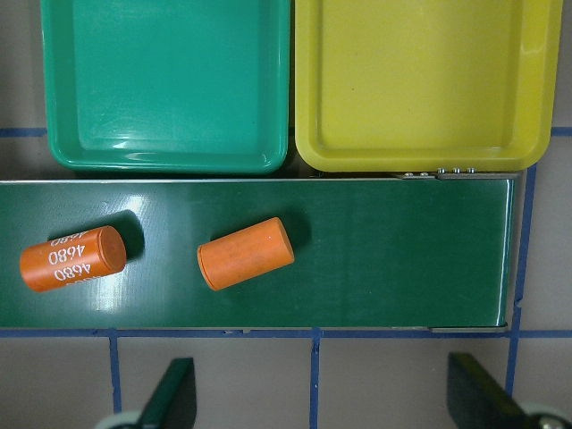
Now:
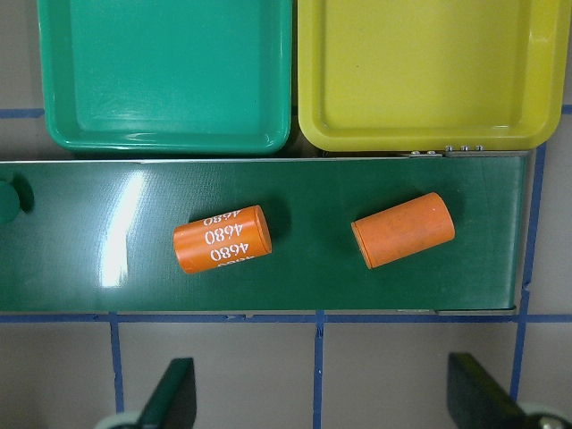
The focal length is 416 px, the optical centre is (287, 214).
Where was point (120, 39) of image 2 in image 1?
[121, 61]
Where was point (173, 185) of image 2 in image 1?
[173, 205]
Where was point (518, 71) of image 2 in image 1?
[509, 95]
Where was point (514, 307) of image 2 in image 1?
[506, 323]
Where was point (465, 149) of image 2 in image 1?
[457, 171]
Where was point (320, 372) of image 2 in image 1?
[316, 386]
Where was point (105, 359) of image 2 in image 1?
[103, 373]
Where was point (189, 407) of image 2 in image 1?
on the gripper
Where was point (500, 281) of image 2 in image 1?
[491, 299]
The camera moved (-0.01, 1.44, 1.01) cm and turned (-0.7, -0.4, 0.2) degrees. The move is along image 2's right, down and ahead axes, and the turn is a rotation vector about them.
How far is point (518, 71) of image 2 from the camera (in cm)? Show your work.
Match in image 1: (509, 95)
Lens distortion: small
With the camera's turn undone = (509, 95) rotated by (0.7, 0.4, -0.2) degrees = (513, 88)
Parallax in y = 88 - 71 = 17 px
Pixels from centre = 88 - 214 = -126 px
Depth = (focal length * move down - pixels from centre * move ahead) / parallax = (416 * 1.44 - (-126) * 1.01) / 17 = (599.04 - (-127.26)) / 17 = 726.3 / 17 = 42.7 cm
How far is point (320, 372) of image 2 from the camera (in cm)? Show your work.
Match in image 1: (316, 386)
Lens distortion: small
With the camera's turn undone = (316, 386) rotated by (0.7, 0.4, -0.2) degrees = (319, 380)
Parallax in y = 380 - 372 = 8 px, too small to triangulate
Depth by eye ≈ 50.1 cm
